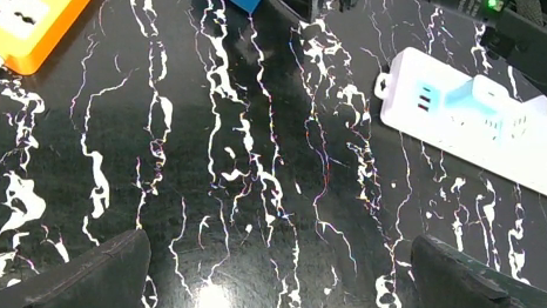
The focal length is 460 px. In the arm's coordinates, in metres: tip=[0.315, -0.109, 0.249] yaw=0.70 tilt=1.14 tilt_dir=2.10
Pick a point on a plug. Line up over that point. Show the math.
Plug: pixel (28, 7)
Spot straight below the gripper: (177, 278)
Error right in the picture ≈ -0.126 m
Error up in the picture ≈ 0.191 m
Picture right, in the arm's axes = (cos(yaw), sin(yaw)) = (cos(0.70), sin(0.70)) = (0.765, 0.644)
Picture up, in the arm's axes = (-sin(yaw), cos(yaw)) = (-0.644, 0.765)
Move = error right * picture right + error up * picture up = -0.126 * (0.765, 0.644) + 0.191 * (-0.644, 0.765) = (-0.219, 0.065) m
New position = tip + move = (0.315, -0.109) + (-0.219, 0.065) = (0.096, -0.044) m
Length of the move = sqrt((-0.219)^2 + 0.065^2) = 0.228 m
Already lined up (within 0.02 m)? 0.228 >= 0.02, so no
